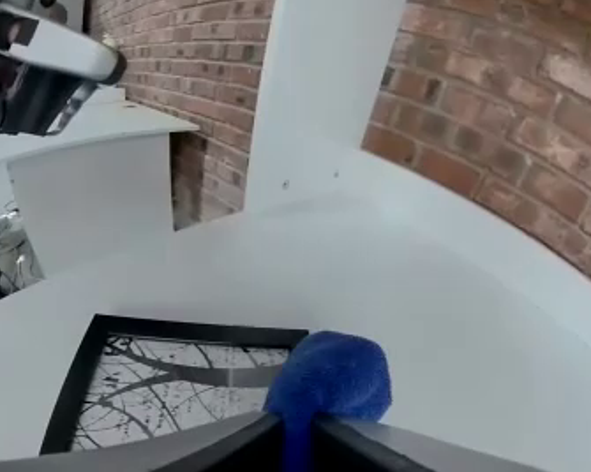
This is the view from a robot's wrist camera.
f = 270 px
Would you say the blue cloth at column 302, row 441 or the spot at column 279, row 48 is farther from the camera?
the spot at column 279, row 48
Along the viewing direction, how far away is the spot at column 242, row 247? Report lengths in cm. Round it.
28 cm
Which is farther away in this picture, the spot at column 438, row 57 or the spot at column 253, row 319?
the spot at column 438, row 57
